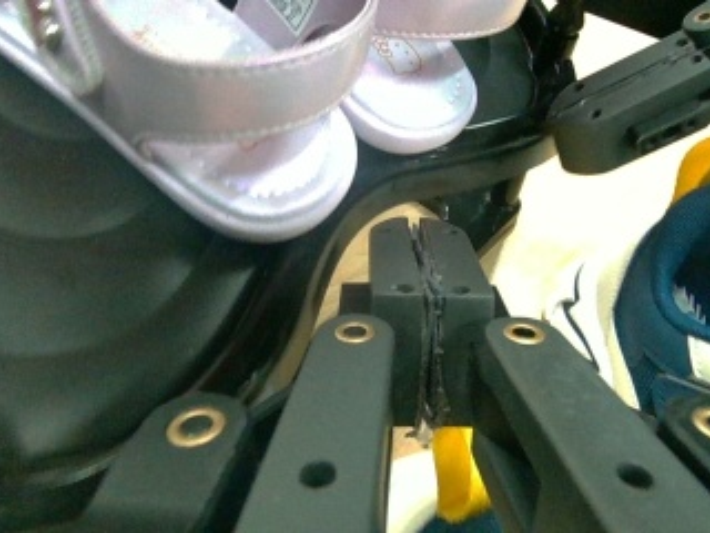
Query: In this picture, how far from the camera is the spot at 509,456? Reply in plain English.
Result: The range from the camera to the spot at 509,456 is 72 mm.
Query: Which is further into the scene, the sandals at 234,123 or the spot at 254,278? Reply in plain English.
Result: In terms of distance to the camera, between the sandals at 234,123 and the spot at 254,278 the larger belongs to the spot at 254,278.
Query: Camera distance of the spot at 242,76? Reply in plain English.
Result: The camera is separated from the spot at 242,76 by 104 mm.
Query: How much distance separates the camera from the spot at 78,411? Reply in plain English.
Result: The spot at 78,411 appears at a camera distance of 117 mm.
